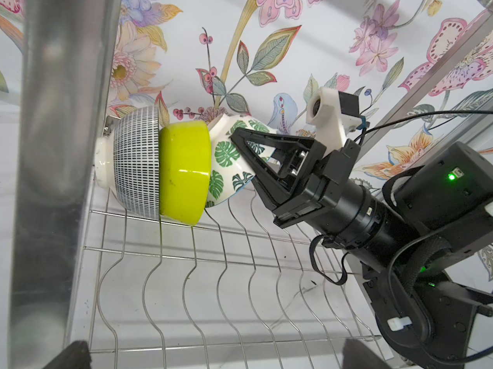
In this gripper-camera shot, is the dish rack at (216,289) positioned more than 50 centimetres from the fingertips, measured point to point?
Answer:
no
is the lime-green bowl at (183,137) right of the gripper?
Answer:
no
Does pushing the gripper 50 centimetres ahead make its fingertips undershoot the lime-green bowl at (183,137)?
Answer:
no
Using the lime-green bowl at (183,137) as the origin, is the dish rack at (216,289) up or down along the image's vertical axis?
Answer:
down
